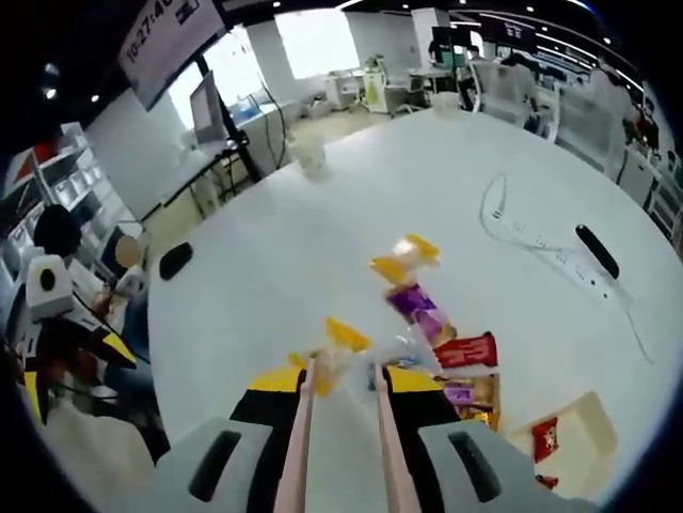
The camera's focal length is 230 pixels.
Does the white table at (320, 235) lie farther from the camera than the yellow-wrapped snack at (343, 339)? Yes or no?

Yes

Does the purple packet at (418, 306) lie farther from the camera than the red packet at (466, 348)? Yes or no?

Yes

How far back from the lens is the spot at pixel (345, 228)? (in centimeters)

34.4

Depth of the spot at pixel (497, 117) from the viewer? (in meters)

1.179

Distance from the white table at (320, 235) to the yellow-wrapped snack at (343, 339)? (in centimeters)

17.6

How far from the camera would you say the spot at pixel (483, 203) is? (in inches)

12.5

